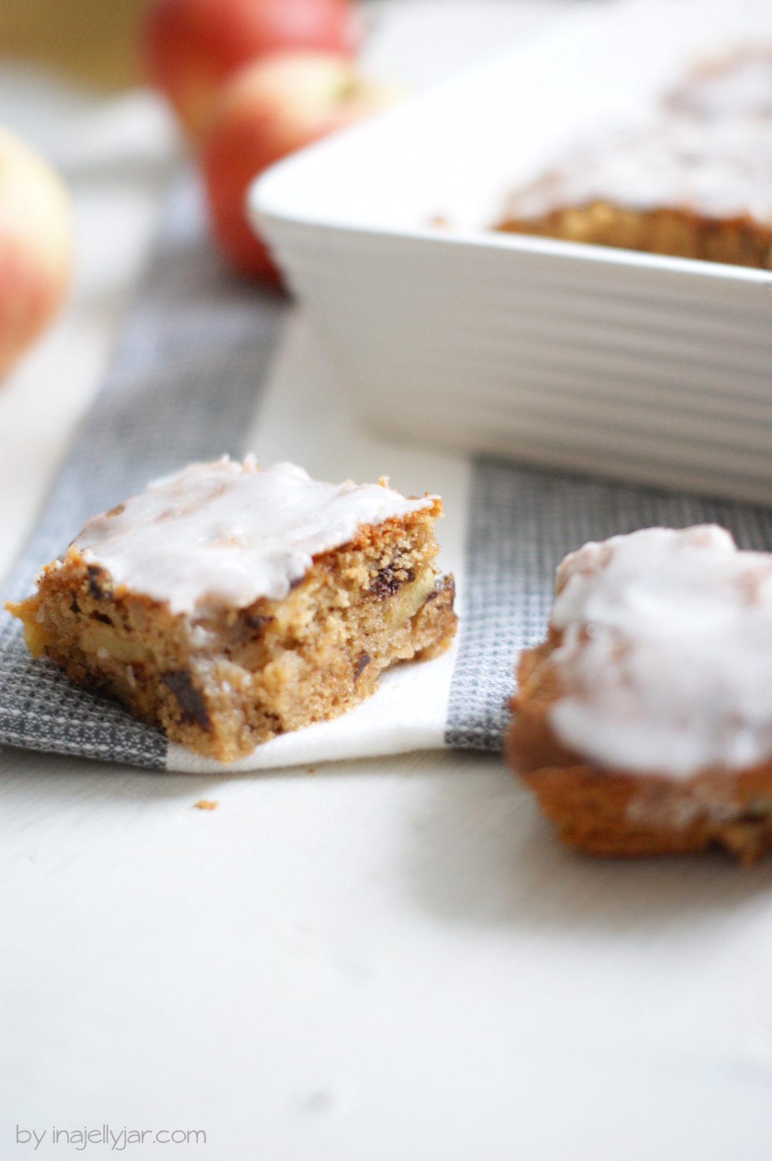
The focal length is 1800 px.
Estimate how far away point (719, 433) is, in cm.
41.5
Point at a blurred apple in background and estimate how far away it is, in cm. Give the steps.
Position in the image: (277, 131)
Opposite edges: (214, 229), (330, 55)
Size in the image = √((330 - 214)² + (229 - 55)²) = 209 px
True size ≈ 6.5 cm
Distance from the camera = focal length × true size / size in the image = 1800 × 6.5 / 209 = 56.0 cm
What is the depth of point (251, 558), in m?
0.344
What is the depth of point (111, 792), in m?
0.350
